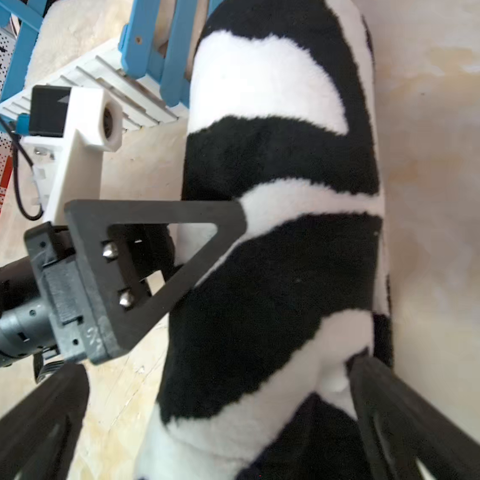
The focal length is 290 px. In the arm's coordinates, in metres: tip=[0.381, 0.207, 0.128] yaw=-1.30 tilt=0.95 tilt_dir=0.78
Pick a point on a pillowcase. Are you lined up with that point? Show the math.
Pillowcase: at (282, 147)
Spot straight below the gripper: (252, 375)
Gap right in the image ≈ 0.018 m
Gap up in the image ≈ 0.095 m
Image right, in the arm's axes = (cos(yaw), sin(yaw)) = (cos(-1.30), sin(-1.30)) = (0.267, -0.964)
Image up, in the arm's axes = (-sin(yaw), cos(yaw)) = (0.964, 0.267)
Move = gap right × image right + gap up × image up = 0.018 × (0.267, -0.964) + 0.095 × (0.964, 0.267) = (0.096, 0.008) m
Goal = tip + move = (0.381, 0.207) + (0.096, 0.008) = (0.477, 0.215) m
Distance to move = √(0.096² + 0.008²) = 0.096 m
Lined up (within 0.02 m)? 0.096 ≥ 0.02, so no
